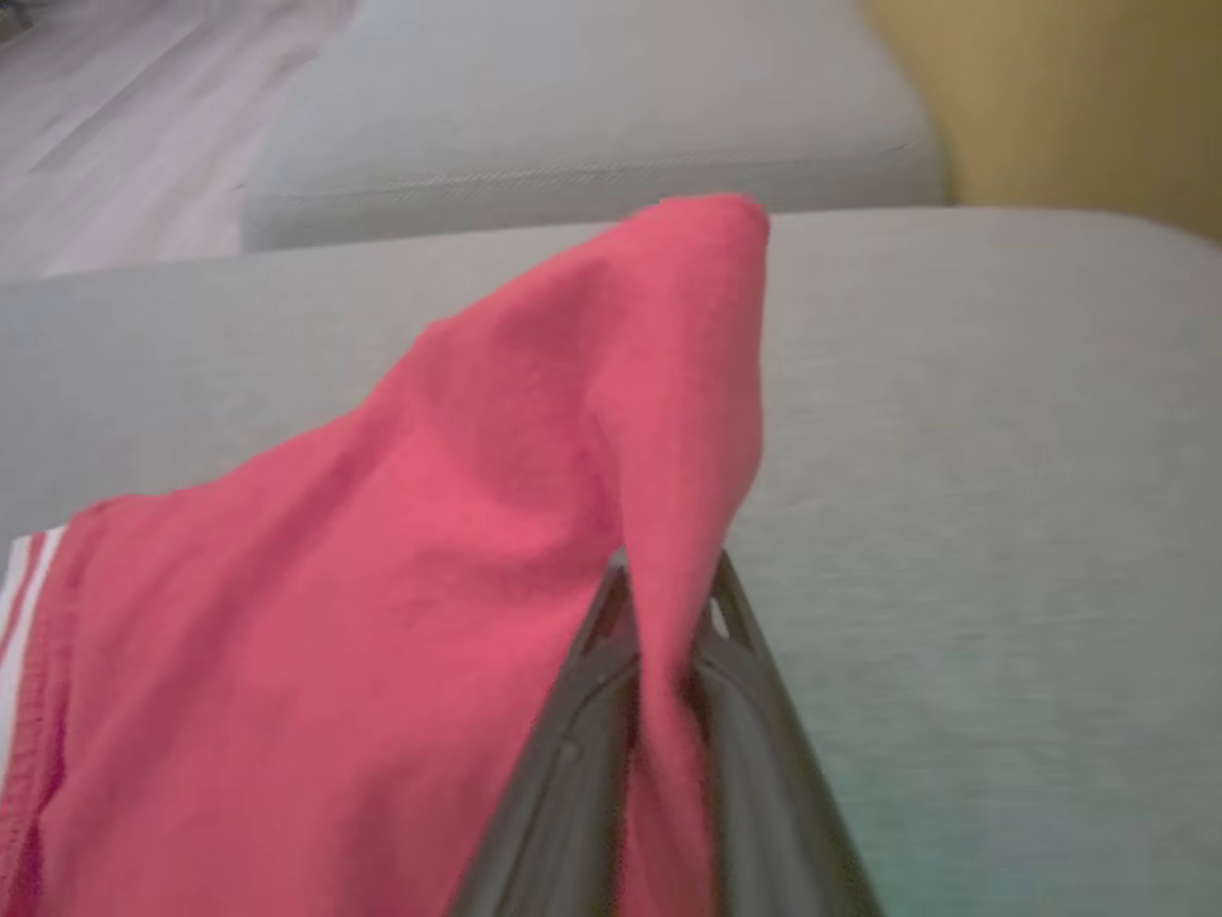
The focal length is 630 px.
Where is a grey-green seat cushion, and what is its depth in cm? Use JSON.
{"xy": [486, 112], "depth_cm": 45.3}
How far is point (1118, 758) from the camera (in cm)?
15.7
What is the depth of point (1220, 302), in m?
0.281
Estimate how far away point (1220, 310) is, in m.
0.276
